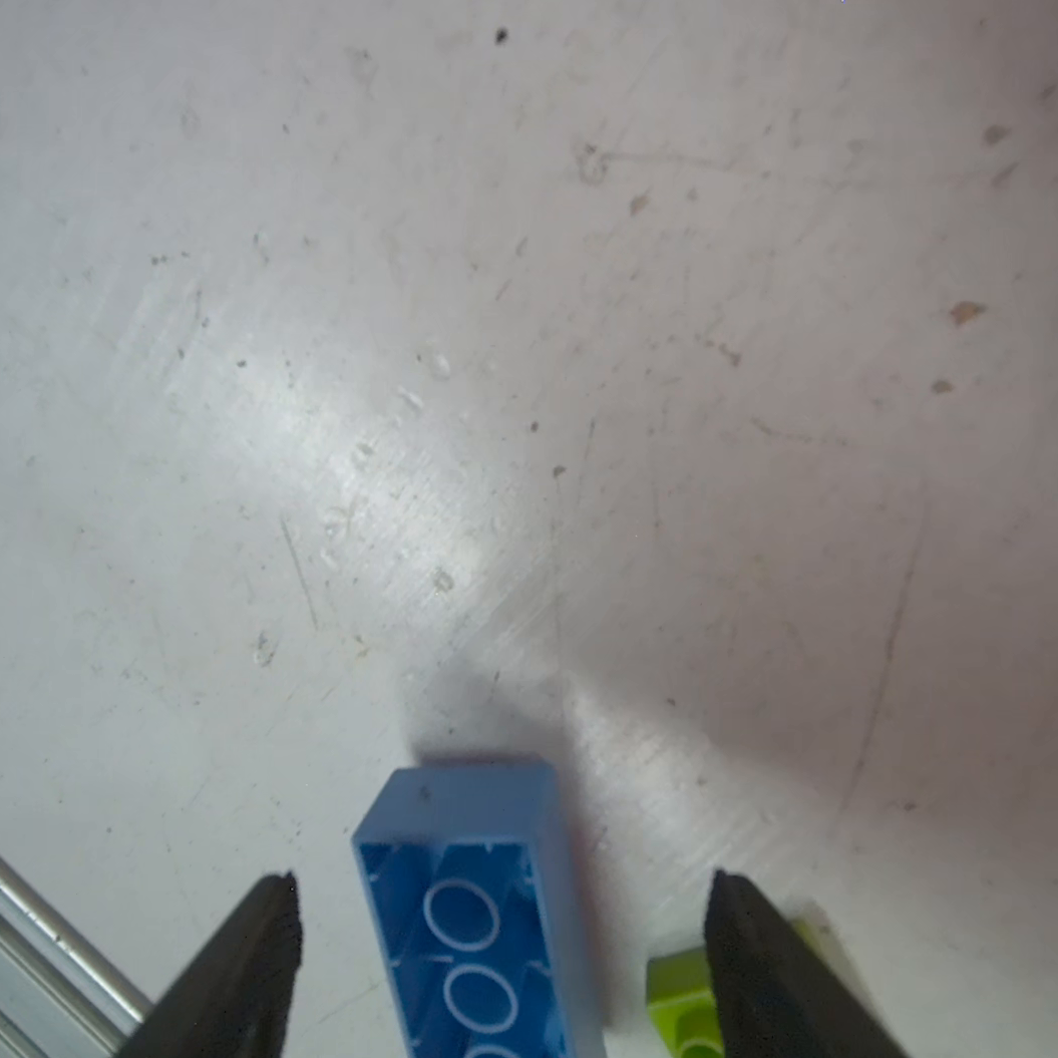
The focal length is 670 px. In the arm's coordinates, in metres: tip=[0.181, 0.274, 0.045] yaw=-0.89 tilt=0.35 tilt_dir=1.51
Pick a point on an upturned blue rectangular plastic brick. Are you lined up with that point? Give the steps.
Upturned blue rectangular plastic brick: pixel (484, 973)
Where the gripper would land: (508, 848)
Offset right in the image ≈ -0.003 m
Offset up in the image ≈ -0.022 m
Image right, in the arm's axes = (cos(yaw), sin(yaw)) = (cos(-0.89), sin(-0.89)) = (0.629, -0.777)
Image up, in the arm's axes = (-sin(yaw), cos(yaw)) = (0.777, 0.629)
Move = offset right * image right + offset up * image up = -0.003 * (0.629, -0.777) + (-0.022) * (0.777, 0.629) = (-0.019, -0.012) m
Goal = tip + move = (0.181, 0.274) + (-0.019, -0.012) = (0.162, 0.262) m
Length of the move = sqrt((-0.019)^2 + (-0.012)^2) = 0.022 m
Lined up (within 0.02 m)? 0.022 >= 0.02, so no
